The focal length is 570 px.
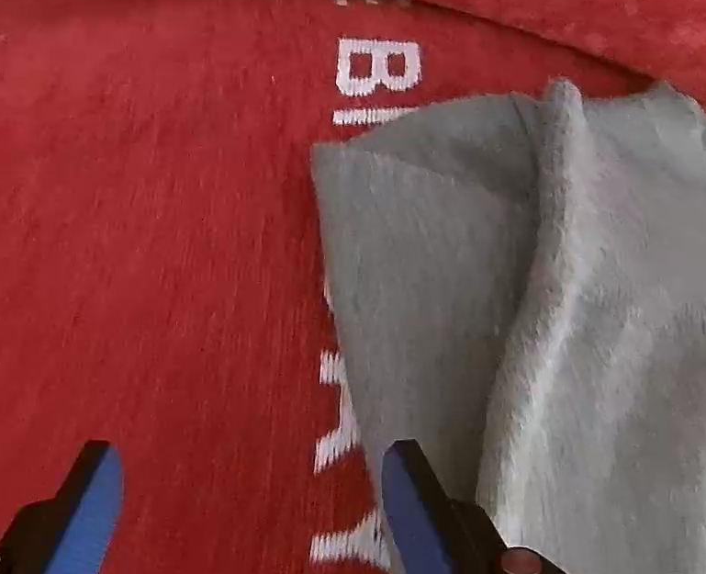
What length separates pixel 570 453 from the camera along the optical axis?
138 mm

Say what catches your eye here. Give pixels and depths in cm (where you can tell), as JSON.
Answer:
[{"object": "garment", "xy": [660, 377]}, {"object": "red cloth", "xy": [63, 276], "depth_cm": 15.8}]

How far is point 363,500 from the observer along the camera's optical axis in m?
0.157

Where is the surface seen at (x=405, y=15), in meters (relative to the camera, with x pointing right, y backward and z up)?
(0.025, -0.212, 0.109)

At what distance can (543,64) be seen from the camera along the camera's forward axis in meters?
0.220

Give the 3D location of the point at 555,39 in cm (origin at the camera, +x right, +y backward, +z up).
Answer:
(9.4, -22.6, 10.9)

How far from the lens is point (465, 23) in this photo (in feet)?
0.715

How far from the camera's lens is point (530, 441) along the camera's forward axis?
0.136m

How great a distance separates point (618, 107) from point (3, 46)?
23.7 centimetres

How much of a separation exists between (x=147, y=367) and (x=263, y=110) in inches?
3.70

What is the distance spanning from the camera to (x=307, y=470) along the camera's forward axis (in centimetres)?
15.6

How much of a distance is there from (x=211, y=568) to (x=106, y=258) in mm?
98

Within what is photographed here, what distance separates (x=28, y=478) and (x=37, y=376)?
3.1 cm

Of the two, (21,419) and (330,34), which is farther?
(330,34)

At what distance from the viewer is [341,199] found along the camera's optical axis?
0.555 ft

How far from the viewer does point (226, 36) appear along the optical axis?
0.193 m
